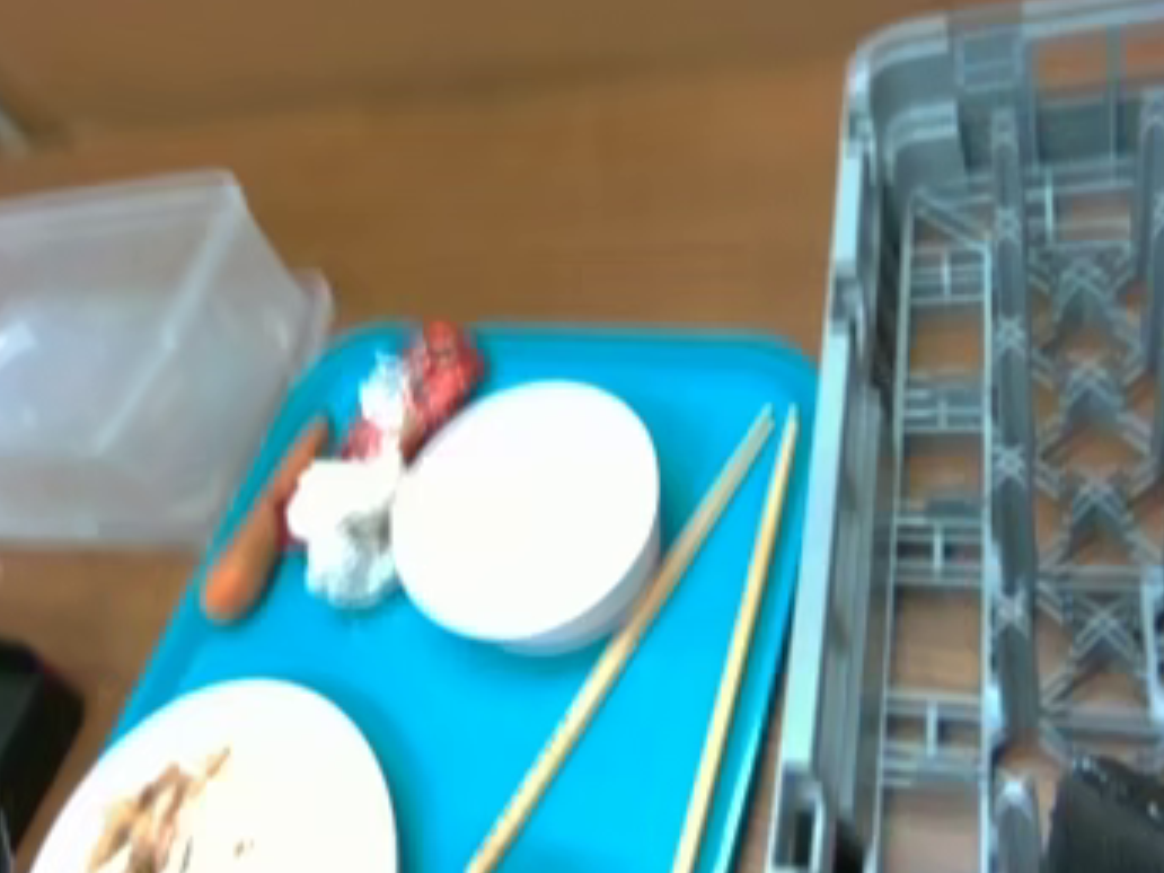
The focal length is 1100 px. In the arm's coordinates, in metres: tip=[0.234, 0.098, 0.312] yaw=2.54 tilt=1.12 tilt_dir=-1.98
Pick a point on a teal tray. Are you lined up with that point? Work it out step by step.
Teal tray: pixel (451, 702)
Going straight down, the gripper lands: below the picture
Error right in the picture ≈ -0.160 m
Error up in the picture ≈ 0.163 m
Picture right, in the arm's axes = (cos(yaw), sin(yaw)) = (cos(2.54), sin(2.54)) = (-0.824, 0.566)
Picture up, in the arm's axes = (-sin(yaw), cos(yaw)) = (-0.566, -0.824)
Move = error right × picture right + error up × picture up = -0.160 × (-0.824, 0.566) + 0.163 × (-0.566, -0.824) = (0.040, -0.225) m
Target = tip + move = (0.234, 0.098) + (0.040, -0.225) = (0.274, -0.127) m
Length of the move = √(0.040² + (-0.225)²) = 0.229 m
Lined up (within 0.02 m)? 0.229 ≥ 0.02, so no
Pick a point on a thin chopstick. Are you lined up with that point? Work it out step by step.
Thin chopstick: pixel (624, 641)
Going straight down, the gripper lands: below the picture
Error right in the picture ≈ -0.079 m
Error up in the picture ≈ 0.175 m
Picture right, in the arm's axes = (cos(yaw), sin(yaw)) = (cos(2.54), sin(2.54)) = (-0.824, 0.566)
Picture up, in the arm's axes = (-sin(yaw), cos(yaw)) = (-0.566, -0.824)
Move = error right × picture right + error up × picture up = -0.079 × (-0.824, 0.566) + 0.175 × (-0.566, -0.824) = (-0.034, -0.189) m
Target = tip + move = (0.234, 0.098) + (-0.034, -0.189) = (0.200, -0.091) m
Length of the move = √((-0.034)² + (-0.189)²) = 0.192 m
Lined up (within 0.02 m)? 0.192 ≥ 0.02, so no
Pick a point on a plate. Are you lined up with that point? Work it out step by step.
Plate: pixel (285, 827)
Going straight down, the gripper lands: below the picture
Error right in the picture ≈ -0.229 m
Error up in the picture ≈ 0.112 m
Picture right, in the arm's axes = (cos(yaw), sin(yaw)) = (cos(2.54), sin(2.54)) = (-0.824, 0.566)
Picture up, in the arm's axes = (-sin(yaw), cos(yaw)) = (-0.566, -0.824)
Move = error right × picture right + error up × picture up = -0.229 × (-0.824, 0.566) + 0.112 × (-0.566, -0.824) = (0.125, -0.222) m
Target = tip + move = (0.234, 0.098) + (0.125, -0.222) = (0.359, -0.124) m
Length of the move = √(0.125² + (-0.222)²) = 0.255 m
Lined up (within 0.02 m)? 0.255 ≥ 0.02, so no
